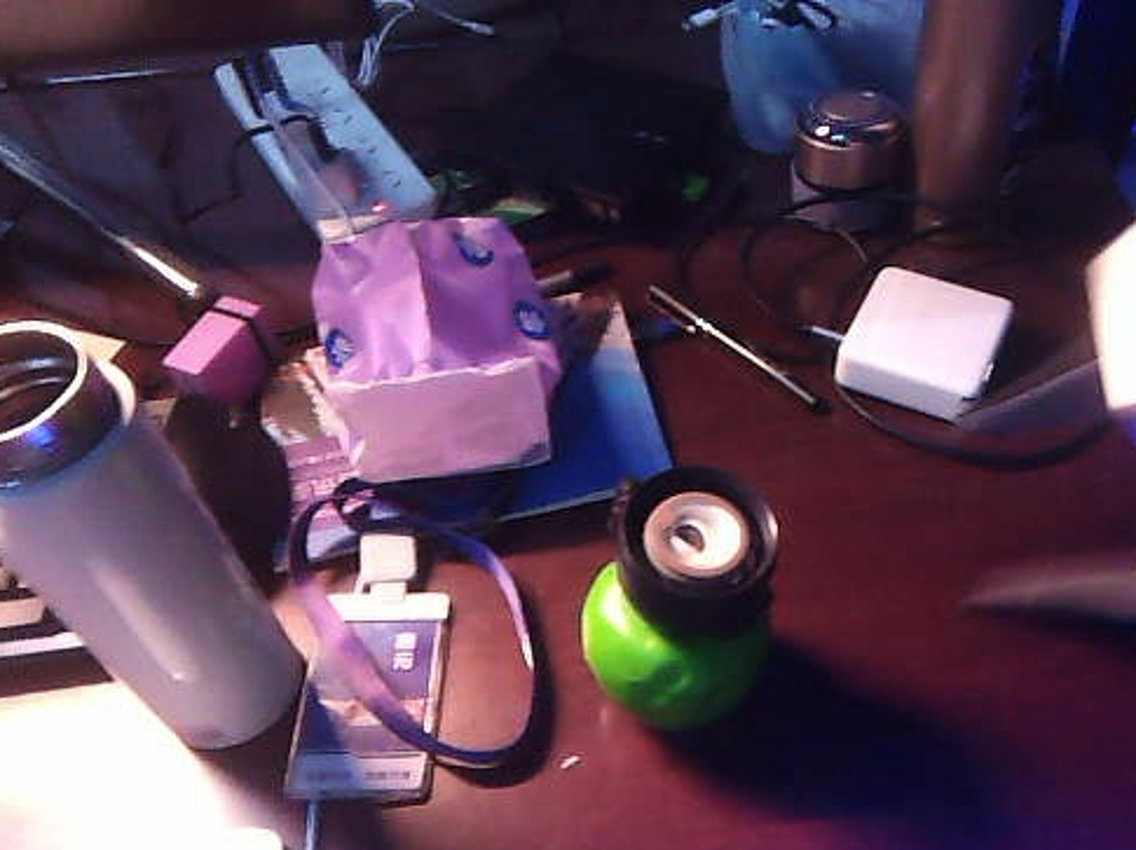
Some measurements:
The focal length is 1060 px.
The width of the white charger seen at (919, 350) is 8 centimeters.
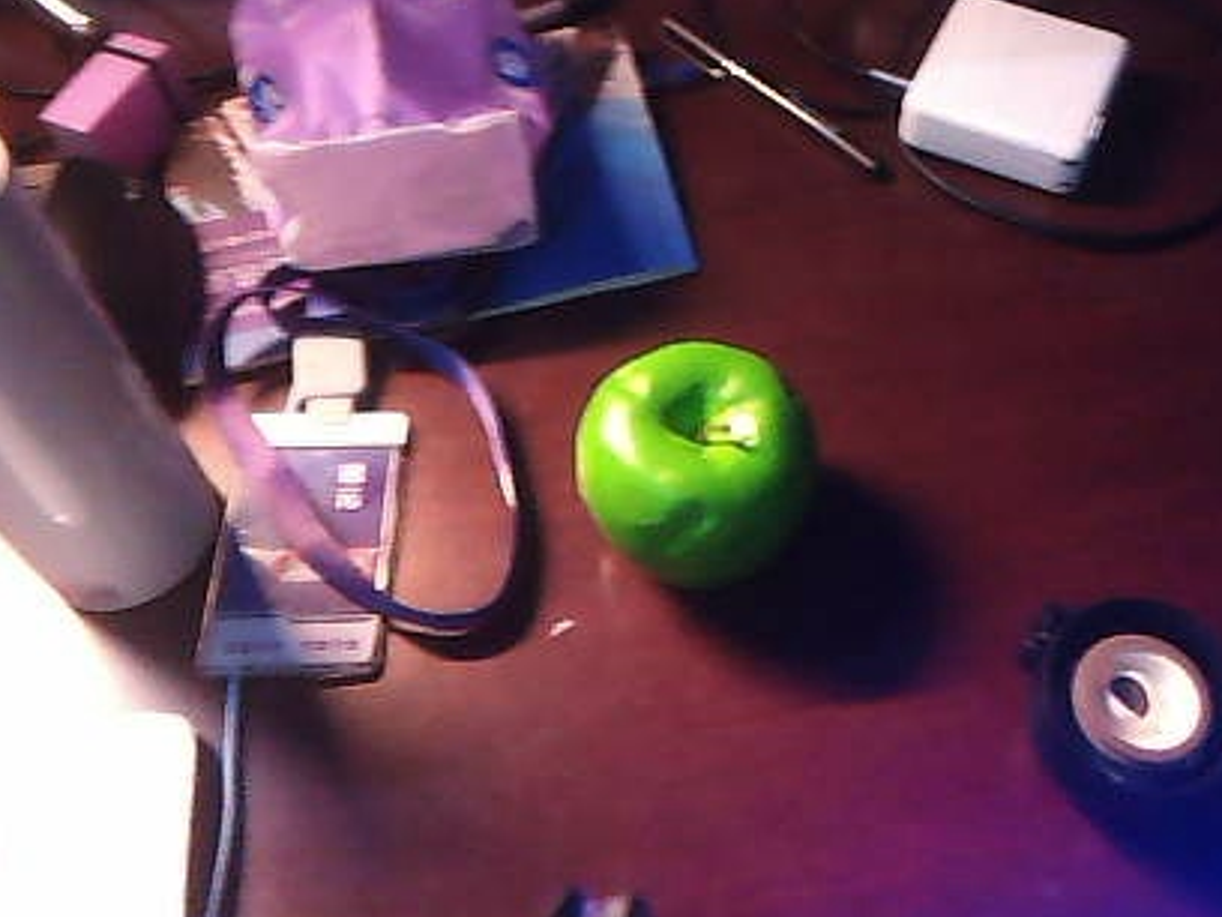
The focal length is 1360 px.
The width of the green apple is 8 centimeters.
